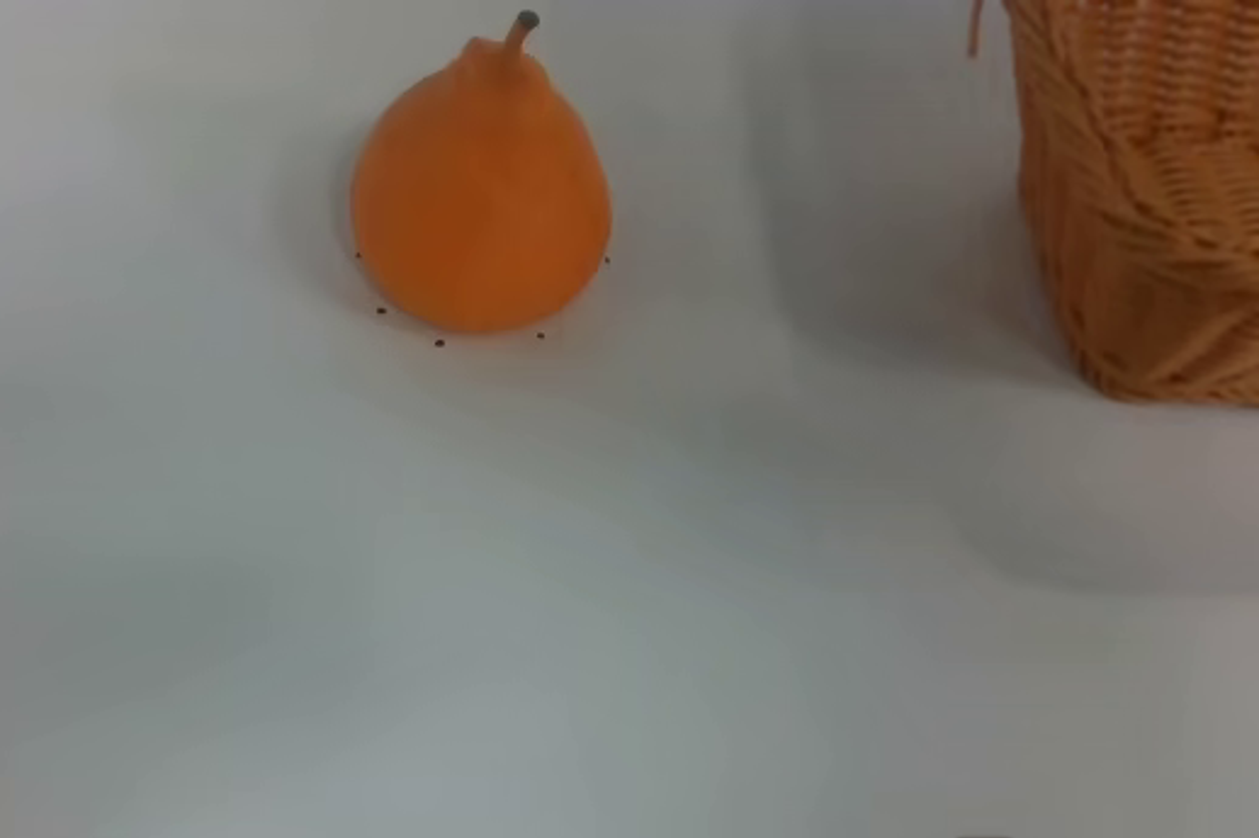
How much distance separates the camera from the bare worktop (cm)? Answer in a sentence.
=> It's about 42.4 cm away.
Say how far the wicker basket at (1138, 219) is from the bare worktop at (506, 659). [cm] Answer in a sentence.
=> That's roughly 20.0 cm.
Wider than 4 cm? I mean the orange.
=> Yep.
